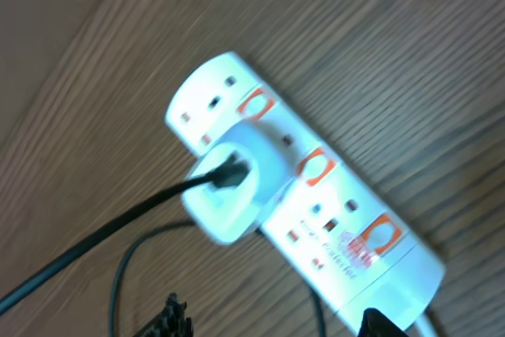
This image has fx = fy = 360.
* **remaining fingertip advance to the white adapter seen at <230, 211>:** 4.2 inches
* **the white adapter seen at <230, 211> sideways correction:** left 1.1 inches
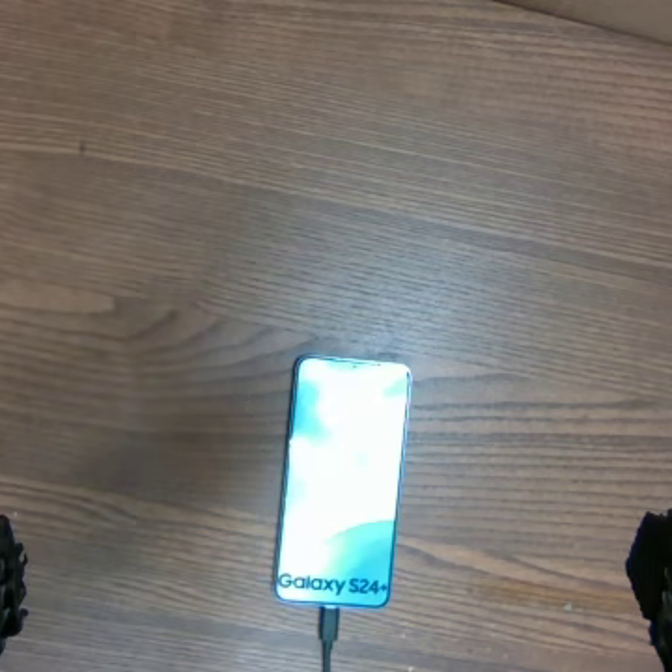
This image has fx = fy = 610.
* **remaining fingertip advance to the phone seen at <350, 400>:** 10.4 inches
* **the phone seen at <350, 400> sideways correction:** right 0.8 inches
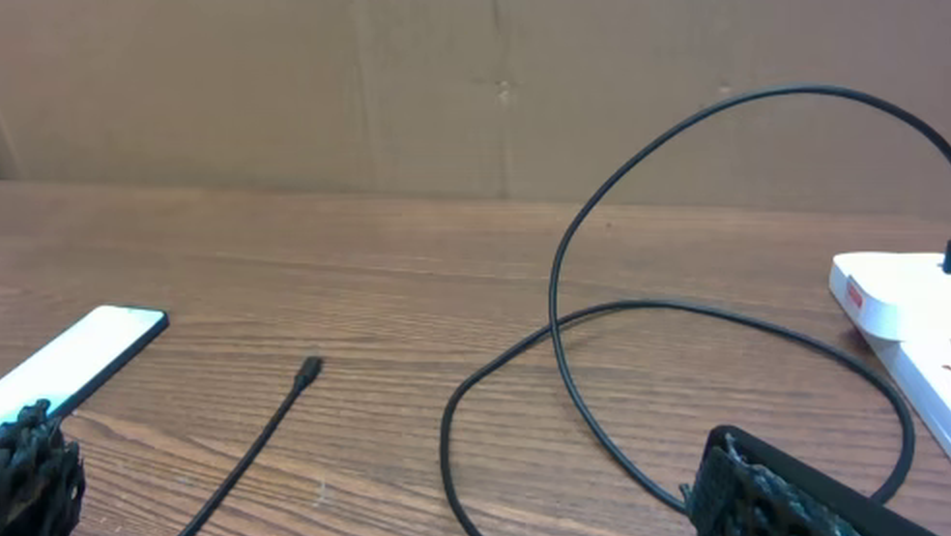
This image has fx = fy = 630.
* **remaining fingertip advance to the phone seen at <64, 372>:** 11.2 inches
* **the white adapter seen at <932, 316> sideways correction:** right 11.3 inches
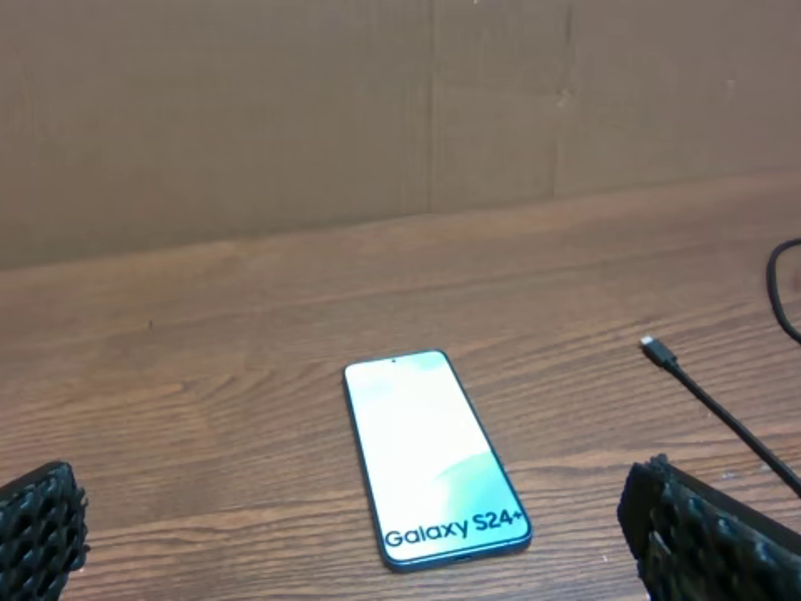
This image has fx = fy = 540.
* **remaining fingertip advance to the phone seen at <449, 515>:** 5.1 inches
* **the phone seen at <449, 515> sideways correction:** right 2.2 inches
